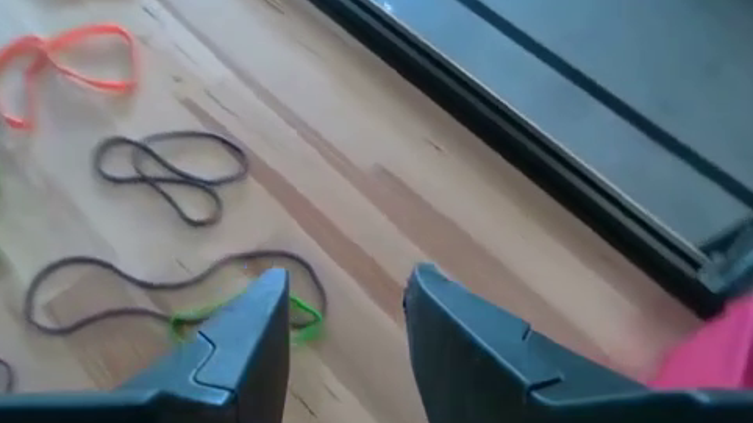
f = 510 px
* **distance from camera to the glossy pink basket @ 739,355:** 21.1cm
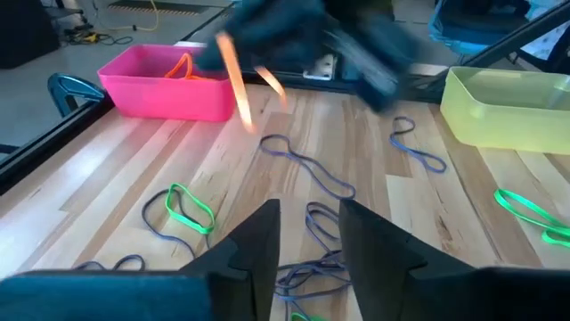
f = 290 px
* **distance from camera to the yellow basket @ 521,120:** 35.8cm
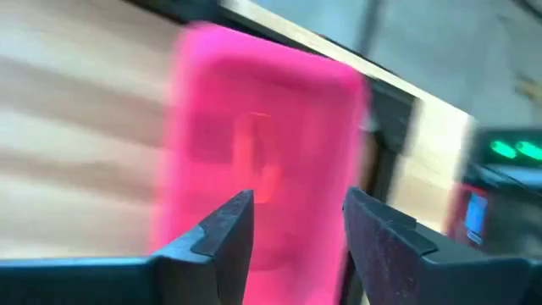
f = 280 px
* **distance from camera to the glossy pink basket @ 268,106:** 23.2cm
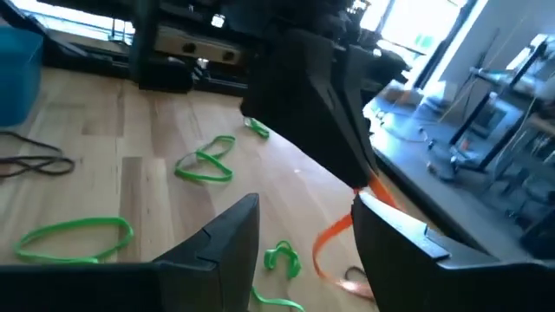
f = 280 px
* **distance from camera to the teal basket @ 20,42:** 33.4cm
